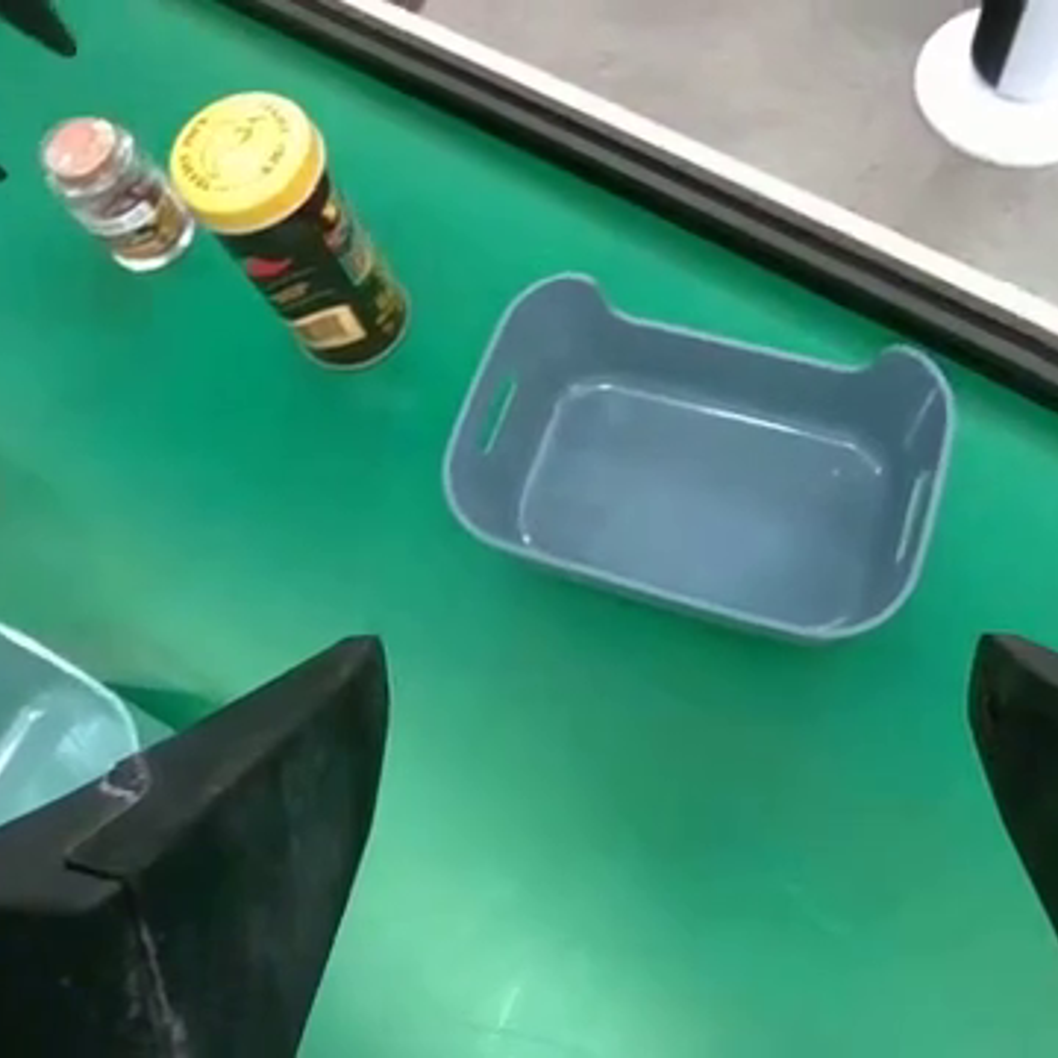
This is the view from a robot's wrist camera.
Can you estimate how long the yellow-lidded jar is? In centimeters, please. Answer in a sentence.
End to end, the yellow-lidded jar spans about 11.2 cm.
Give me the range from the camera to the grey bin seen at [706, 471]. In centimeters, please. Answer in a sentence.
From the viewpoint of this photo, the grey bin seen at [706, 471] is 36.7 cm away.
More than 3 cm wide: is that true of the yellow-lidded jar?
Yes
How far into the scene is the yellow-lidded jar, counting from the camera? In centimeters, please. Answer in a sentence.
The yellow-lidded jar lies at roughly 31.0 cm from the camera.
